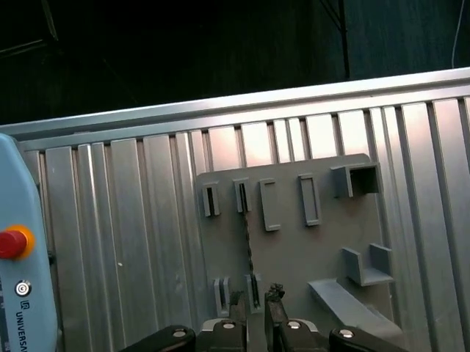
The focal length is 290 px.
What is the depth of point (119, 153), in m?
0.348
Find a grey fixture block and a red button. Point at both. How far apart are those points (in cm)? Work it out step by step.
Grey fixture block: pixel (377, 273), depth ~ 31.6 cm
Red button: pixel (13, 242), depth ~ 29.1 cm
Difference across the image ~ 38.2 cm
Depth difference = 31.6 - 29.1 = 2.5 cm
Straight-line distance = sqrt(difference across the image**2 + depth difference**2) = sqrt(38.2**2 + 2.5**2) = 38.3 cm
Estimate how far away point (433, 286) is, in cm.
34.5
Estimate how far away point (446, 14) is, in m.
1.205
